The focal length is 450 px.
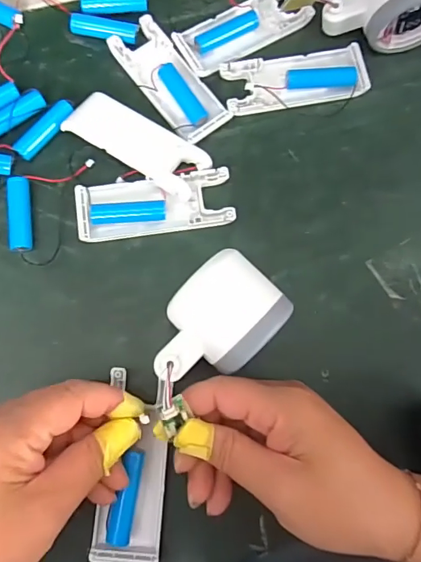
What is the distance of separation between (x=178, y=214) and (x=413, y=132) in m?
0.185

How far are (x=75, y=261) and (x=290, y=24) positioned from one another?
0.240m

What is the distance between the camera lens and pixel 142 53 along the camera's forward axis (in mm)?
323

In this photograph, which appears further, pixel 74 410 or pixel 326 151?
pixel 326 151

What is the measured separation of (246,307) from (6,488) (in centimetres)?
14.3

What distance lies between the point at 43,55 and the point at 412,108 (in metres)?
0.282

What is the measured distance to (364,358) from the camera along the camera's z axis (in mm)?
306

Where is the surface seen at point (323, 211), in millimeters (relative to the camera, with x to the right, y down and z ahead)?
(80, -50, 320)

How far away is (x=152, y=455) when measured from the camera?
285mm

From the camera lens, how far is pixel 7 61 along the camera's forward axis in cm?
31.7

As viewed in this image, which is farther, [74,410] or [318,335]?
[318,335]

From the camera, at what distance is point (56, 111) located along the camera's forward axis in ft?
1.003

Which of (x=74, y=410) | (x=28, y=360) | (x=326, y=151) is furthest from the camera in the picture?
(x=326, y=151)

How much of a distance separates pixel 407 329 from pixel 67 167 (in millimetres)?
259

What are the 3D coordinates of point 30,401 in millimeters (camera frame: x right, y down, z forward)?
(-88, 58, 219)

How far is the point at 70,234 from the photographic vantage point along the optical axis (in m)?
0.306

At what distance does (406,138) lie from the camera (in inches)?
13.02

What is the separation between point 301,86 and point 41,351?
0.263m

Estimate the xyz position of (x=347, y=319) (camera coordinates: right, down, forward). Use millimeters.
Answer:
(91, 25, 310)

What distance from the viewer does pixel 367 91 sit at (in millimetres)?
329

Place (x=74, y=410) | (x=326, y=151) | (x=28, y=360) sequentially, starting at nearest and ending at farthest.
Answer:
(x=74, y=410)
(x=28, y=360)
(x=326, y=151)

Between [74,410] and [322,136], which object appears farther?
[322,136]

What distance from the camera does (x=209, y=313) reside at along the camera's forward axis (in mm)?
259
